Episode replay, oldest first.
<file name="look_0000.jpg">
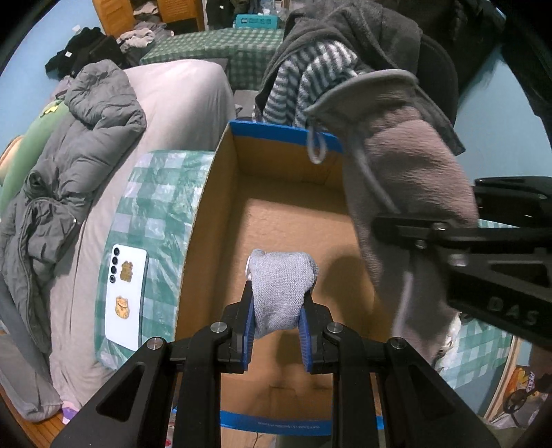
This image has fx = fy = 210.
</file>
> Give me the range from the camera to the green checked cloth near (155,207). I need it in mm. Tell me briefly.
I'd estimate 287 mm.
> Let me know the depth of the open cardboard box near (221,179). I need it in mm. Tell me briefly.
I'd say 220 mm.
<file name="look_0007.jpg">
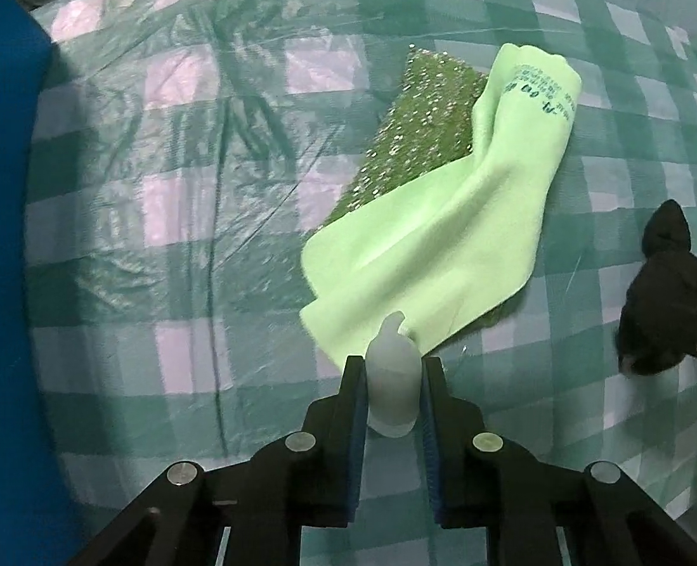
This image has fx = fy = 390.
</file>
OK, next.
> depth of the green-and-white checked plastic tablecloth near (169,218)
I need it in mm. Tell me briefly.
144 mm, roughly.
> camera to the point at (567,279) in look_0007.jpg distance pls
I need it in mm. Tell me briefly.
About 161 mm.
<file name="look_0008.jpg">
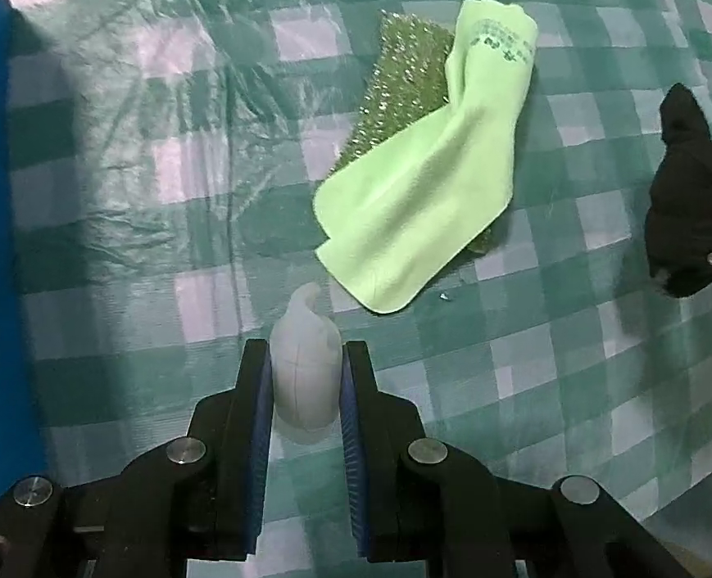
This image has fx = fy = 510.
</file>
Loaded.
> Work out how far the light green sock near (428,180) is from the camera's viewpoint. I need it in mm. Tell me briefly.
Roughly 196 mm from the viewpoint.
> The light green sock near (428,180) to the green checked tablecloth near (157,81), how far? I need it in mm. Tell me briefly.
The distance is about 128 mm.
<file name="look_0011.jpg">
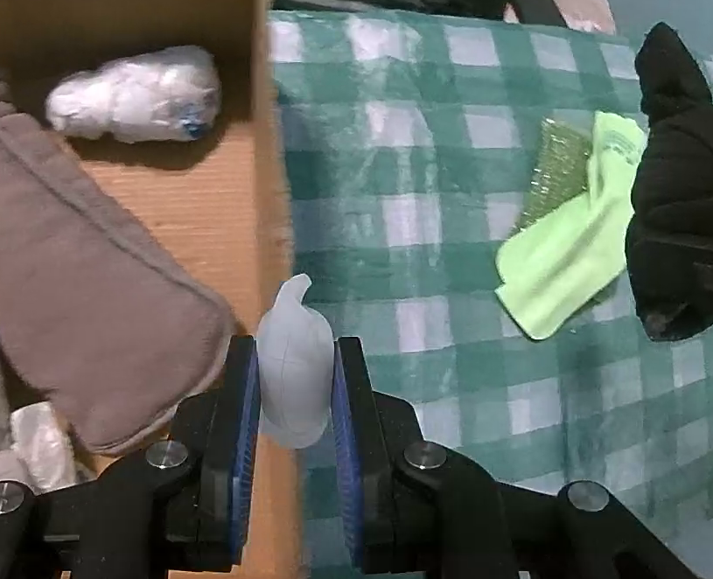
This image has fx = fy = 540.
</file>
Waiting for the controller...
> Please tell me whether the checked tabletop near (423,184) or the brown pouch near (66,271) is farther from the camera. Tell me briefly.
The checked tabletop is the farther one.
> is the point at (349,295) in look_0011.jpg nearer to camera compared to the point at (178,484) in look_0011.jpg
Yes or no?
No.
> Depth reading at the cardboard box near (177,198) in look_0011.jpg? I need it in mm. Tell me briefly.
It's about 277 mm away.
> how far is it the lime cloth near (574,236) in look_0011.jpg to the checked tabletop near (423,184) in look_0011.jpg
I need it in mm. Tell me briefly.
Close to 95 mm.
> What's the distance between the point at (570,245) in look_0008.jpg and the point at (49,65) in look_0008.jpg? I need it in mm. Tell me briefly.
About 275 mm, straight-line.
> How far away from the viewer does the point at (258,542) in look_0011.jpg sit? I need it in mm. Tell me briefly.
Roughly 264 mm from the viewpoint.
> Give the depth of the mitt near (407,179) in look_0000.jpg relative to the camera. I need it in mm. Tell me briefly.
84 mm from the camera.
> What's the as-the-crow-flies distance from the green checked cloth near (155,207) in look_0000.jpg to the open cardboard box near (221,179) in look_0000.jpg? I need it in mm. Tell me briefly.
It comes to 143 mm.
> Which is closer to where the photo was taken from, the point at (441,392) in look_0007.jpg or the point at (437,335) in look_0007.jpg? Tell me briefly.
The closer one is the point at (441,392) in look_0007.jpg.
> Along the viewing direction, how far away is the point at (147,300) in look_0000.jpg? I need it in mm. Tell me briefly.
I'd say 252 mm.
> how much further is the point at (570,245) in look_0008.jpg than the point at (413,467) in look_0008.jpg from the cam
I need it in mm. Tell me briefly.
Around 165 mm deeper.
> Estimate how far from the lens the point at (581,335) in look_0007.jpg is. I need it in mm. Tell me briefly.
Roughly 163 mm from the viewpoint.
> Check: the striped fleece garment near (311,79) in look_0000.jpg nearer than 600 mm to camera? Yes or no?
Yes.
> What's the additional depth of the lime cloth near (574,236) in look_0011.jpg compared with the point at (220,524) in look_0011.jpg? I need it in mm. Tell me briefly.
Roughly 221 mm.
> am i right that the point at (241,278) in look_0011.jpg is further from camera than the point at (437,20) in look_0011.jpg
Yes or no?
No.
